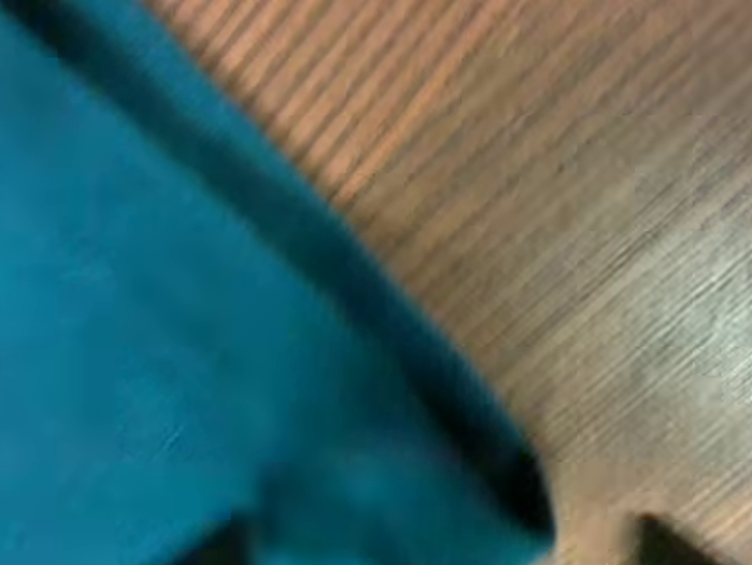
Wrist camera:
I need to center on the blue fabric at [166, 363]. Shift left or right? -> left
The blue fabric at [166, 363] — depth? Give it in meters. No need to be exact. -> About 0.10m from the camera.
